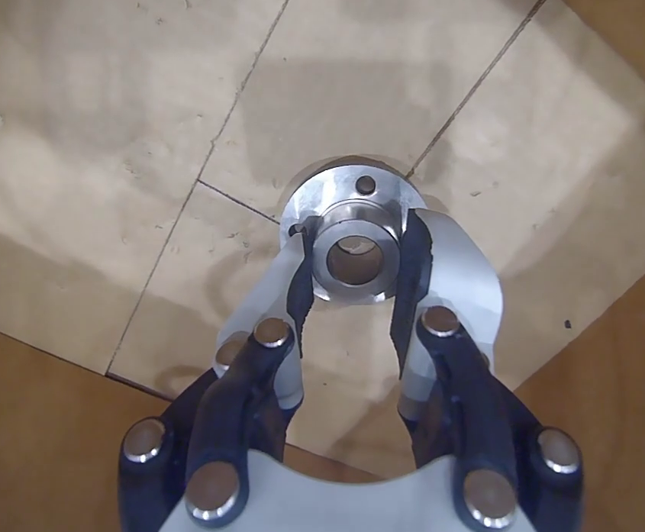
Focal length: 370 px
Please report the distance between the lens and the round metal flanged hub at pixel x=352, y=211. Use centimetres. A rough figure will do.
About 12 centimetres.
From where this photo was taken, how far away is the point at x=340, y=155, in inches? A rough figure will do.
About 5 inches.
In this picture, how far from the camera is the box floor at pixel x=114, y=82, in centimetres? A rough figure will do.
About 11 centimetres.
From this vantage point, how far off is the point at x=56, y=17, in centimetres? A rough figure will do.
About 10 centimetres.
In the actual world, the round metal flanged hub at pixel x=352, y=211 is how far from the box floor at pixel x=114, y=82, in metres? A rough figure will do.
About 0.08 metres.
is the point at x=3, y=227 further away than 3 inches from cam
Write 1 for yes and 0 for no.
1
